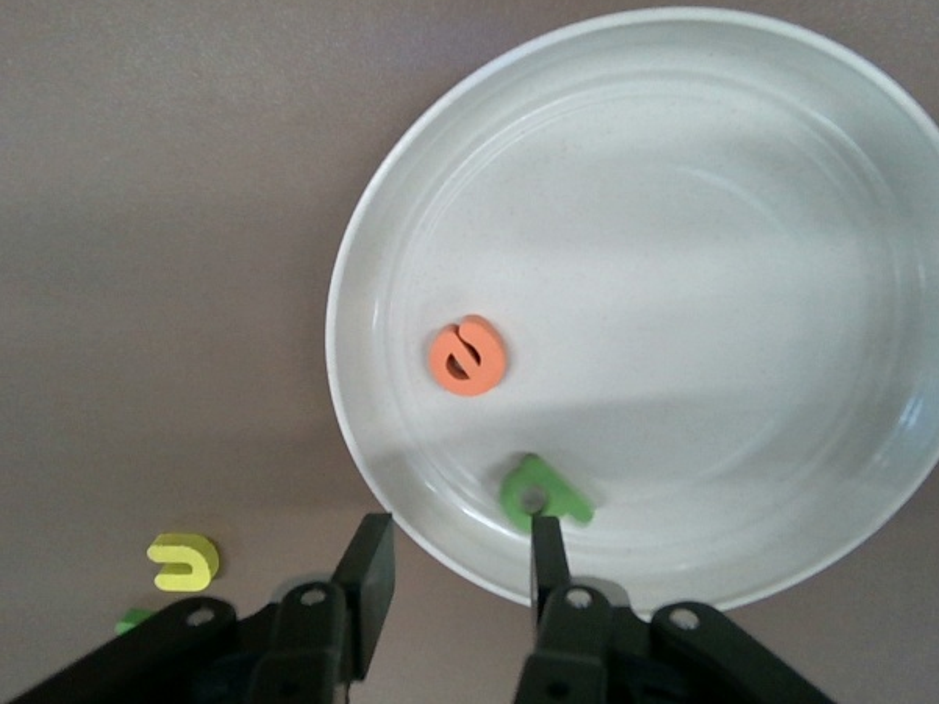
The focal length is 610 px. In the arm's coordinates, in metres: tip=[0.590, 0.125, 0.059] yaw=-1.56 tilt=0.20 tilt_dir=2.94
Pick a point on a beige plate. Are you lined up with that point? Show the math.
Beige plate: pixel (875, 160)
Spot straight below the gripper: (479, 447)
Error right in the image ≈ 0.115 m
Error up in the image ≈ 0.101 m
Image right, in the arm's axes = (cos(yaw), sin(yaw)) = (cos(-1.56), sin(-1.56)) = (0.011, -1.000)
Image up, in the arm's axes = (-sin(yaw), cos(yaw)) = (1.000, 0.011)
Move = error right · image right + error up · image up = 0.115 · (0.011, -1.000) + 0.101 · (1.000, 0.011) = (0.102, -0.114) m
New position = tip + move = (0.590, 0.125) + (0.102, -0.114) = (0.692, 0.011) m
Length of the move = √(0.102² + (-0.114)²) = 0.153 m
Lined up (within 0.02 m)? 0.153 ≥ 0.02, so no
